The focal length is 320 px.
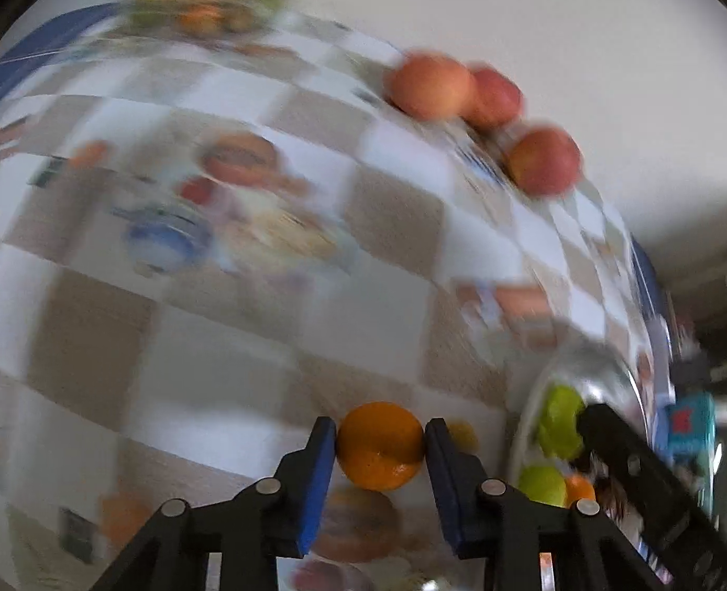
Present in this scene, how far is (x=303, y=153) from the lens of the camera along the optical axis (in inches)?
7.15

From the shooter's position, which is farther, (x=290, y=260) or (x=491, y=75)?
(x=491, y=75)

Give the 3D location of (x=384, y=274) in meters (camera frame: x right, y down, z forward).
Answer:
(0.011, -0.011, 0.175)

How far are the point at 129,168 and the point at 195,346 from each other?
0.378ft

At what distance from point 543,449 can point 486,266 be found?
12.6 centimetres

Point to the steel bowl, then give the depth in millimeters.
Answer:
[602, 360], 202 millimeters

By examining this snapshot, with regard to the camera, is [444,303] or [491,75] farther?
[491,75]

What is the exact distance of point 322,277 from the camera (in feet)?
0.53

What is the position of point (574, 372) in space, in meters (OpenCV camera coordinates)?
(0.161, 0.054, 0.201)

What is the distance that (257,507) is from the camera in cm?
6.1

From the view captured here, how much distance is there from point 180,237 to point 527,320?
0.22 m

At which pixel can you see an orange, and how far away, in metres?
[379,452], 0.105 metres

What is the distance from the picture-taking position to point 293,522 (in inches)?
2.35

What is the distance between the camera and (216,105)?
0.566 feet

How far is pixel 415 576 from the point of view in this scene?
0.386ft

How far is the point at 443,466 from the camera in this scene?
0.265ft

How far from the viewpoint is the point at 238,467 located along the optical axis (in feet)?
0.37

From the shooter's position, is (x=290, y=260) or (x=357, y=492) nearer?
(x=357, y=492)

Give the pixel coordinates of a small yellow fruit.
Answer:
(463, 436)

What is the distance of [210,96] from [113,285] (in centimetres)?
14.3
